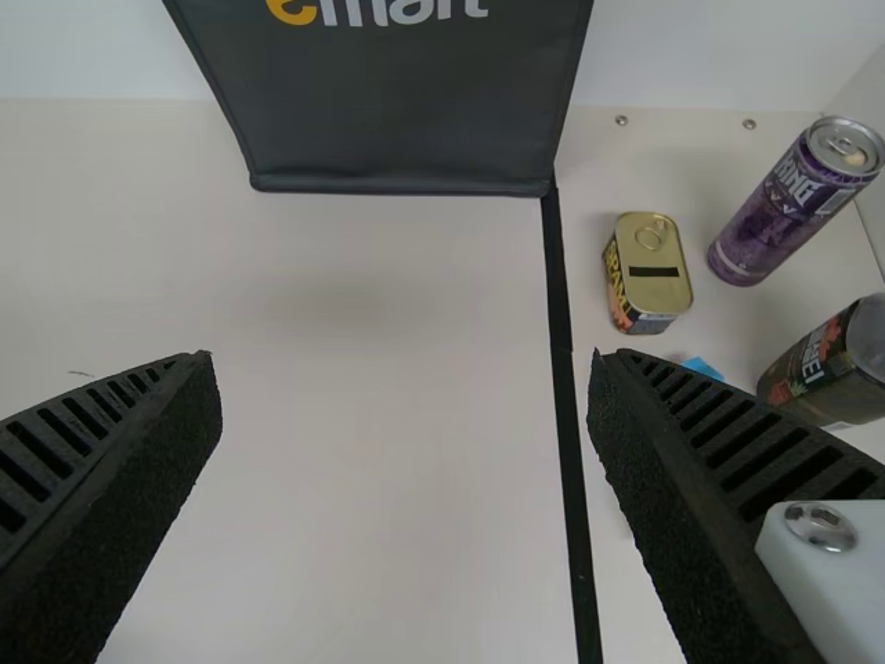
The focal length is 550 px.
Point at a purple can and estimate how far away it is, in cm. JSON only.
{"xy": [837, 155], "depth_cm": 37.8}
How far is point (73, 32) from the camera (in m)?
0.525
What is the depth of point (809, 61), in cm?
54.9
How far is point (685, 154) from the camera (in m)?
0.576
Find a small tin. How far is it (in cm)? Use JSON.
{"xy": [650, 287], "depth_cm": 45.0}
